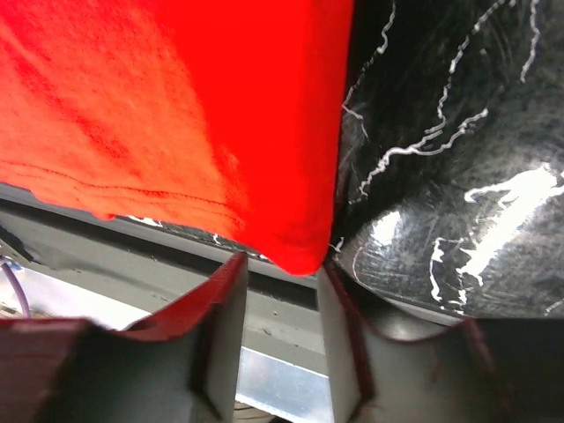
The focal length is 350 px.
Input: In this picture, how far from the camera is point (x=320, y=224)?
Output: About 0.113 m
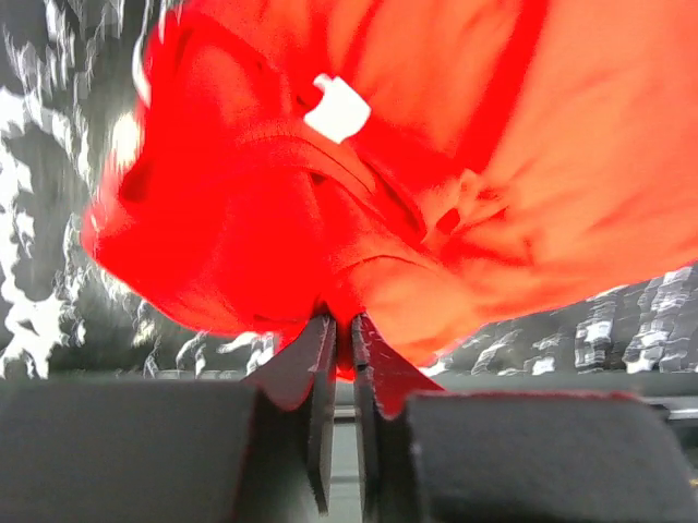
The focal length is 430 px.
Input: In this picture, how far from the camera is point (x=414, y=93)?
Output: About 0.259 m
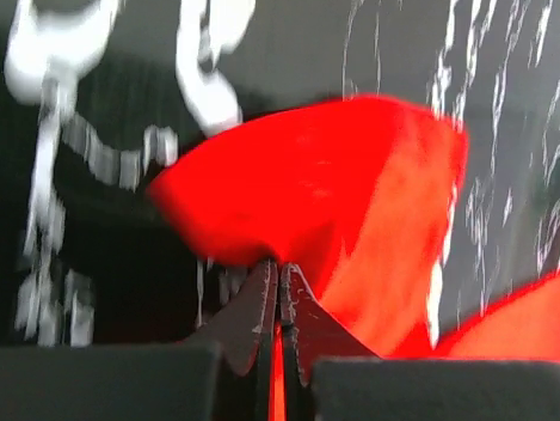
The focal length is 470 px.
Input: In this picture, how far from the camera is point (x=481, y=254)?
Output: About 0.265 m
